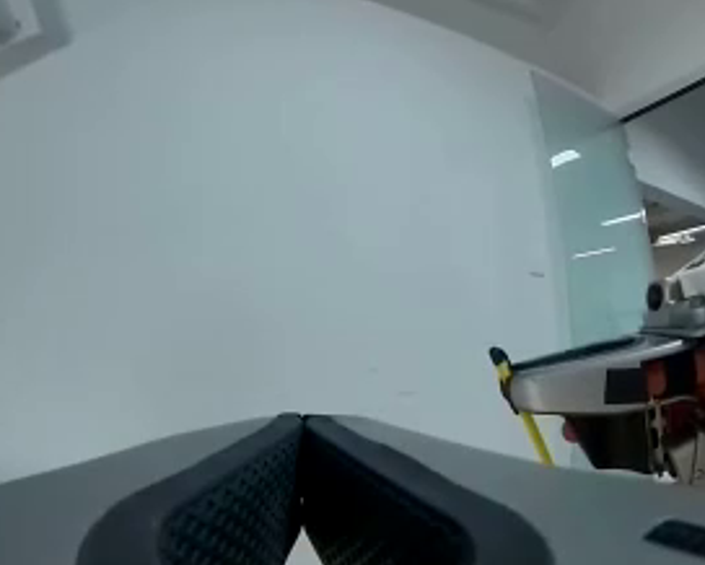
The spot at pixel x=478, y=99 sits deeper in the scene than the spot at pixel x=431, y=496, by 59 inches.
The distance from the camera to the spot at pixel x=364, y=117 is 52 inches.
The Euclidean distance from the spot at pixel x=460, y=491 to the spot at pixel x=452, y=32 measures 78 inches.
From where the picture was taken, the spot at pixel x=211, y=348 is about 40 inches away.
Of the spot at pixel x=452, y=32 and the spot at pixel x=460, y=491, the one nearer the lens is the spot at pixel x=460, y=491.
